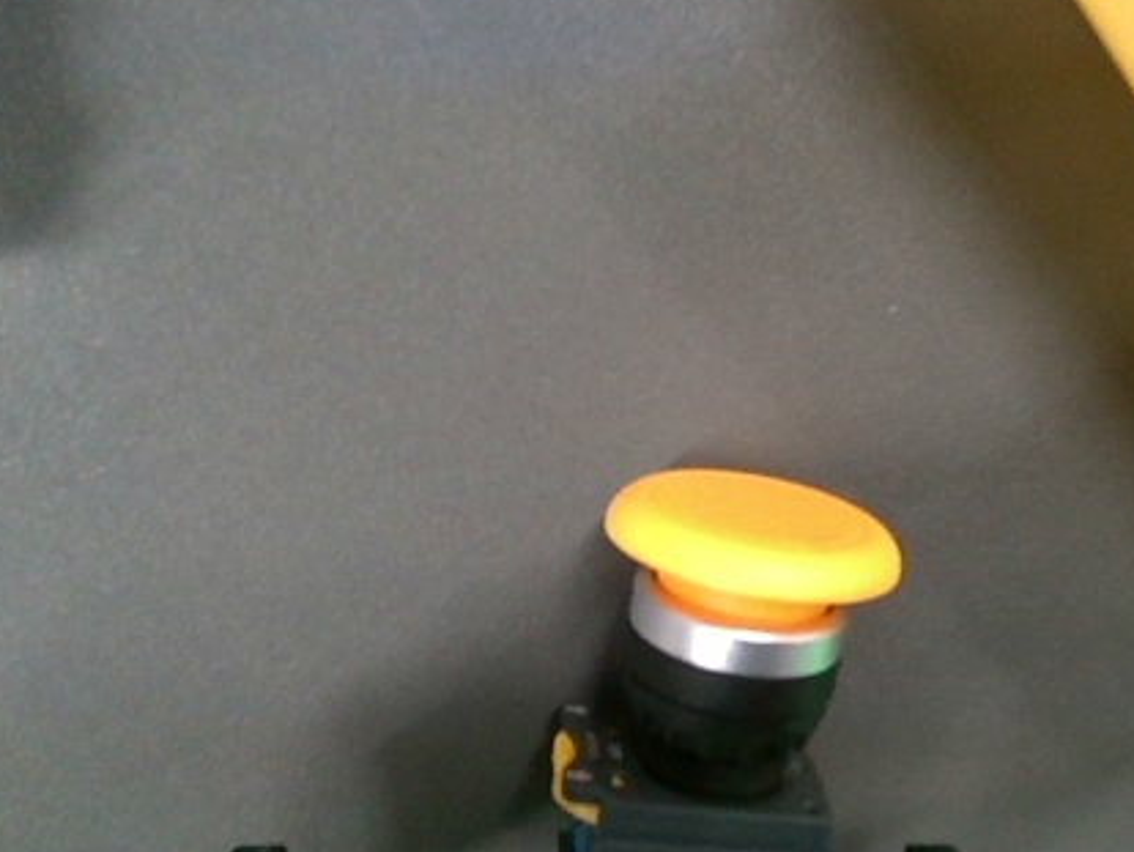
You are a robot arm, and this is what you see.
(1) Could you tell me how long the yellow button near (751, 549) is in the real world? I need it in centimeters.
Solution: Best guess, 3.7 cm.
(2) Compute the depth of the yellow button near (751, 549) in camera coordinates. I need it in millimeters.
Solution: That's 123 mm.
